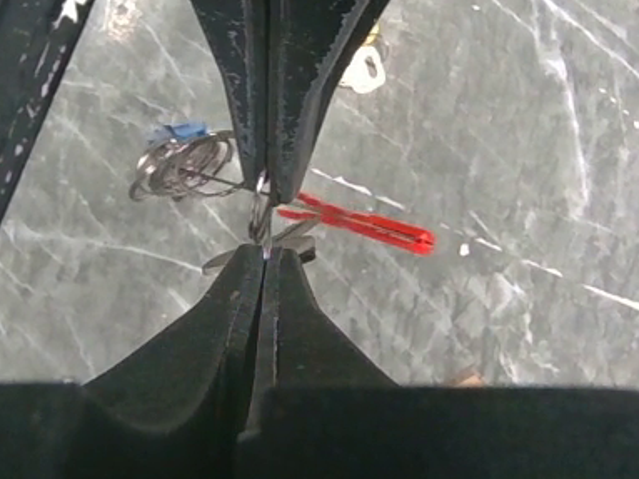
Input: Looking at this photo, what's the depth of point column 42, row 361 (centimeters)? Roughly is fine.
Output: 42 cm
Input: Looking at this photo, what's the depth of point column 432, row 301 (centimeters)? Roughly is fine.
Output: 44 cm
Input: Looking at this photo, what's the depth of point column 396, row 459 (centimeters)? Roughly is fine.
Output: 3 cm
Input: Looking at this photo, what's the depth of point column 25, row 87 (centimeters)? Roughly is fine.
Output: 40 cm
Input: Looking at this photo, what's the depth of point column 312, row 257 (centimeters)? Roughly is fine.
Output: 43 cm
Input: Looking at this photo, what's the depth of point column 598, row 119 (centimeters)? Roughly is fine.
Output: 43 cm
